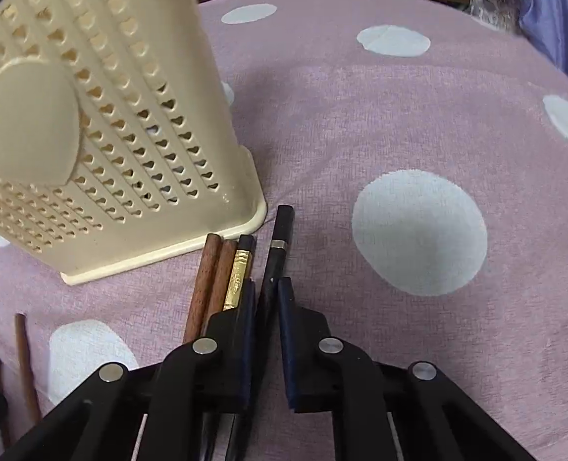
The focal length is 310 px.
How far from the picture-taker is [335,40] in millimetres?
232

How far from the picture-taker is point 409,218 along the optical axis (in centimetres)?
13.8

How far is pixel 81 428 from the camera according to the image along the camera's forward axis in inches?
1.93

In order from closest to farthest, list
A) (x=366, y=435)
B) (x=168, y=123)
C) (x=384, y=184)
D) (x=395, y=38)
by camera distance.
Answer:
(x=366, y=435) → (x=168, y=123) → (x=384, y=184) → (x=395, y=38)

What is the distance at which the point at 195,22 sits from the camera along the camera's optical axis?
65 millimetres

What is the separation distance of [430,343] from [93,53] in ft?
0.497

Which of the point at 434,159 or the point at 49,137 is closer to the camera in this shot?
the point at 49,137

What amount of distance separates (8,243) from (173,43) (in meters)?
0.240

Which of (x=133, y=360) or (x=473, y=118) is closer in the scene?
(x=133, y=360)

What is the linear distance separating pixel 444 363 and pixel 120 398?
11.5 cm

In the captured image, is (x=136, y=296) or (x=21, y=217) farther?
(x=136, y=296)

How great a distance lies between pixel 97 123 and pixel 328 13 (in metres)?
0.302

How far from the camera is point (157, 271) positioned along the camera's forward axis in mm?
145

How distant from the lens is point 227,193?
0.124m

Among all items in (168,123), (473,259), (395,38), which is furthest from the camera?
(395,38)

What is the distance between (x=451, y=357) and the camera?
0.342 ft

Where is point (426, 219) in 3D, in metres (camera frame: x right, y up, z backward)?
(0.069, 0.005, -0.137)

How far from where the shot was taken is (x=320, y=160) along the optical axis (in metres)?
0.164

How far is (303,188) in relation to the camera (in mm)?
156

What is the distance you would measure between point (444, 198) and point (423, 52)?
0.155 metres

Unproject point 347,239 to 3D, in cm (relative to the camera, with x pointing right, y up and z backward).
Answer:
(2.9, -0.4, -13.8)

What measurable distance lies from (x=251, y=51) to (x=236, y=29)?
71mm

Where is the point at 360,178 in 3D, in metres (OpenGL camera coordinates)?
(0.040, 0.027, -0.154)
